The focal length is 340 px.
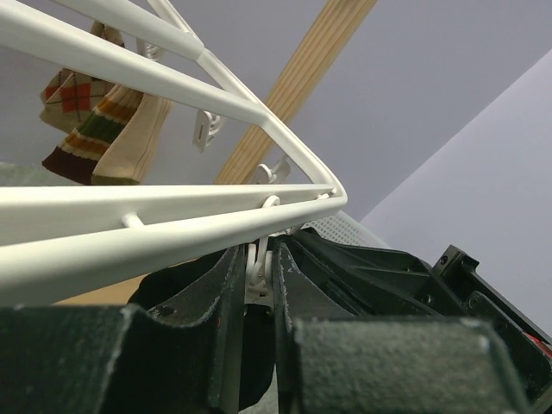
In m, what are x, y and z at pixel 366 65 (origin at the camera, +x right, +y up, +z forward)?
(0.190, 0.300, 0.700)

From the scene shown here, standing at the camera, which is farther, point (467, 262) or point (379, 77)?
point (379, 77)

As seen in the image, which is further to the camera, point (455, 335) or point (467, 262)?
point (467, 262)

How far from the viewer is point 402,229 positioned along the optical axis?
104.7cm

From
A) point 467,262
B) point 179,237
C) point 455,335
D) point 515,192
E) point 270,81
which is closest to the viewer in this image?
point 455,335

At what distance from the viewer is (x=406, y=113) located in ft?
2.759

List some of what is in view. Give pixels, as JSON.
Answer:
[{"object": "small white clip", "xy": [256, 278]}]

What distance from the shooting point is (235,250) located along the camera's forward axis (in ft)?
0.421

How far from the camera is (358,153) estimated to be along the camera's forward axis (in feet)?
2.957

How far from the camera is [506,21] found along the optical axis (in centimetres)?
72.2

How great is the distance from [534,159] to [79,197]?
38.54 inches

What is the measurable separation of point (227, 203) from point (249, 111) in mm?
118

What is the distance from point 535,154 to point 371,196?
43.4 cm

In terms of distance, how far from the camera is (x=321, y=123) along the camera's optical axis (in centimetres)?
78.3

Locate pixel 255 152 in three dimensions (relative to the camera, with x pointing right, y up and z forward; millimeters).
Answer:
(-29, 87, 514)

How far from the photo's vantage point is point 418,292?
7.42 inches

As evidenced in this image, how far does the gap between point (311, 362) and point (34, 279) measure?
0.195 ft

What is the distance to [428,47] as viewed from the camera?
71.2 cm
